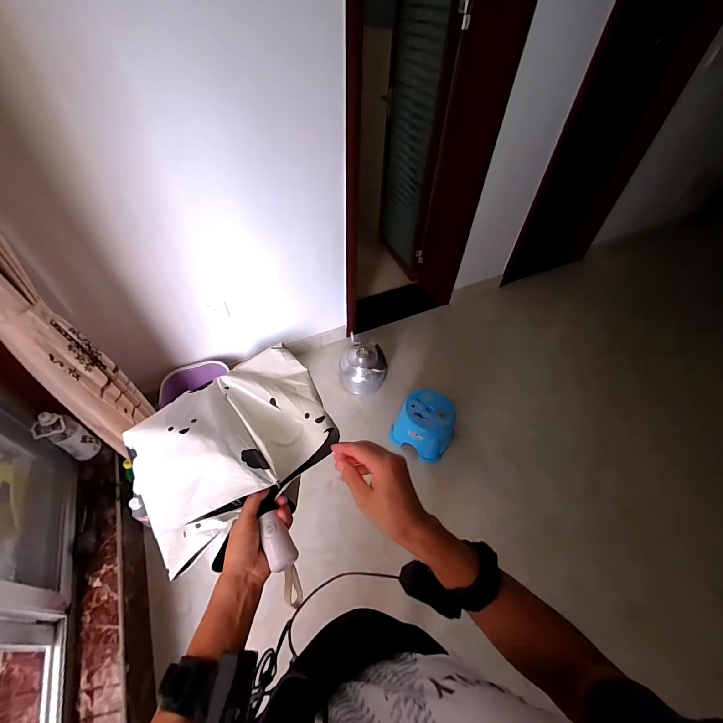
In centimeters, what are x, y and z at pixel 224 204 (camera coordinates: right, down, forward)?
(-58.0, -66.5, 136.7)

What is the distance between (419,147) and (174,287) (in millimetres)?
1951

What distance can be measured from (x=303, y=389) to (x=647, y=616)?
5.022 ft

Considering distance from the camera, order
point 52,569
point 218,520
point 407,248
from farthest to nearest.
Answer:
point 407,248
point 52,569
point 218,520

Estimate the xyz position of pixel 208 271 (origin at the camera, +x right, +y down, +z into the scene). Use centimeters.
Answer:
(-69.4, -40.5, 146.0)

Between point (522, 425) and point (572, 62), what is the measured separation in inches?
71.84

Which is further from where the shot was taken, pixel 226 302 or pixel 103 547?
pixel 226 302

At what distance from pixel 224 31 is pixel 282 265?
79.2 centimetres

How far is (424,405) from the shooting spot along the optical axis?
1504mm

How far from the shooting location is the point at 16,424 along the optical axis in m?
1.028

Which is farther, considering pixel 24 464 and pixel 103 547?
pixel 24 464

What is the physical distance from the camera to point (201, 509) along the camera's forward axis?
0.388 metres

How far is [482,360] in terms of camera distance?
6.643 ft

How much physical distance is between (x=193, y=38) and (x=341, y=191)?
654 mm

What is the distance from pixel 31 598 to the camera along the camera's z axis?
2.853 feet

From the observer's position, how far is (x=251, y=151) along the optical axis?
4.224 ft

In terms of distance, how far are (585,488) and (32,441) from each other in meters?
2.226

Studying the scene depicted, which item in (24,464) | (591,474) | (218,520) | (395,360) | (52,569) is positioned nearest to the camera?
(218,520)

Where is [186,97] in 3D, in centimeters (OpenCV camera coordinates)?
(-61.2, -92.3, 112.9)

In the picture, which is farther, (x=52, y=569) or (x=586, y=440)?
(x=586, y=440)

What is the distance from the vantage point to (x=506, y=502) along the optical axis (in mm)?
1700

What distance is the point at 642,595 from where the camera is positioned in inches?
45.16

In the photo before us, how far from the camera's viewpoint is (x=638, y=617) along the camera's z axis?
113.6 cm
